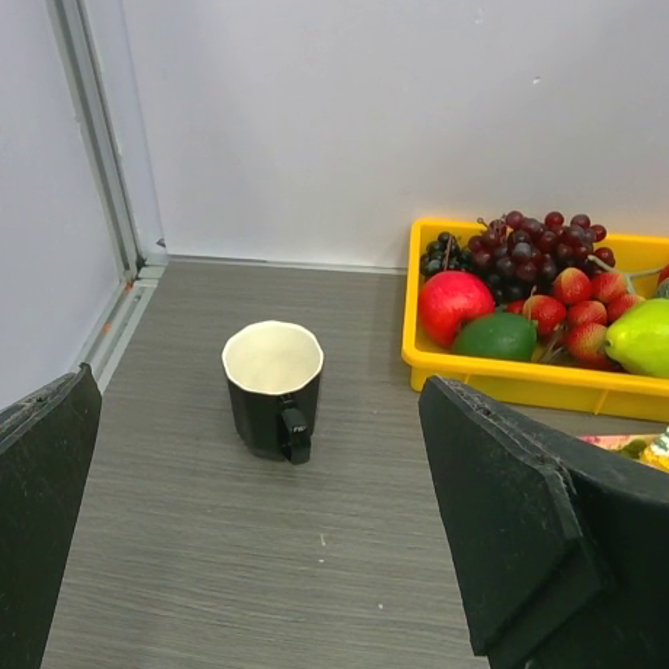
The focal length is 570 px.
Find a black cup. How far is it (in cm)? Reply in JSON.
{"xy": [272, 359], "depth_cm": 50.5}
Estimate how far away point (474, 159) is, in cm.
64.4
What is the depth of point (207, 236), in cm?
76.5
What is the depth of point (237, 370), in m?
0.486
